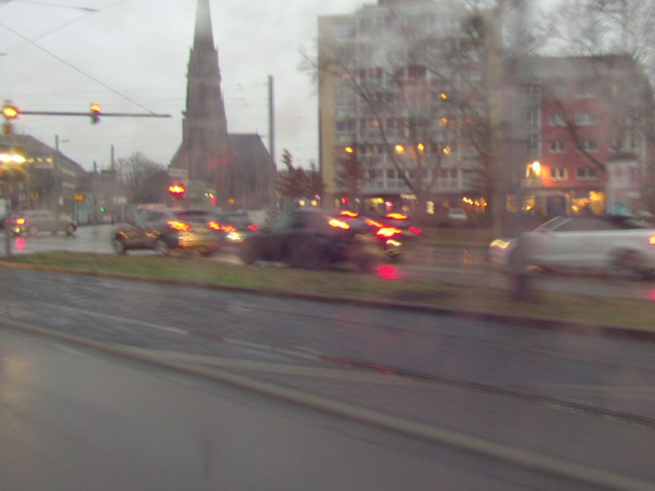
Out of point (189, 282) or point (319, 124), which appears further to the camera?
point (319, 124)

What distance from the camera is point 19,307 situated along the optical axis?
10.3 meters

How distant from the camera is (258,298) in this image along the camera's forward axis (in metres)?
10.5

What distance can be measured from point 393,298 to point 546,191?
50842mm

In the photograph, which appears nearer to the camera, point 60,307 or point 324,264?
point 60,307

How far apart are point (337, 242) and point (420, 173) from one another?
131 feet

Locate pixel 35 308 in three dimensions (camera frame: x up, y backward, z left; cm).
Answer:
(-95, -1019, 463)

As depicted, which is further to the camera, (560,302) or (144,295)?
(144,295)

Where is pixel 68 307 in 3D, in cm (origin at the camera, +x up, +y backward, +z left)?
(-95, -1016, 412)

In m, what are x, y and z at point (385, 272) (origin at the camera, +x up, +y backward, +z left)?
(-0.63, -14.99, -1.43)

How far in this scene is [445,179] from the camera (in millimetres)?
64835

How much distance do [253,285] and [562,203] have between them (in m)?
50.6

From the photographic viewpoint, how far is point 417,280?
13.3m

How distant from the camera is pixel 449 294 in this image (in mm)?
9967

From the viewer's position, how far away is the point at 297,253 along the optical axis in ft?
48.3

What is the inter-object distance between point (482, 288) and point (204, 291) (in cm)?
511

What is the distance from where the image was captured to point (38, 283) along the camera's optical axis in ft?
45.3

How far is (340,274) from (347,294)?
363cm

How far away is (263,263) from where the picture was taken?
50.2ft

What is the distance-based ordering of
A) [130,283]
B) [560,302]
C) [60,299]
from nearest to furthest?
[560,302], [60,299], [130,283]

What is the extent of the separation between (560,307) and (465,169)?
194ft

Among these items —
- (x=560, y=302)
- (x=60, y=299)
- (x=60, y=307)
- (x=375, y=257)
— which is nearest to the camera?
(x=560, y=302)

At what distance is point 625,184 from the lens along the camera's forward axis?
28.8 metres
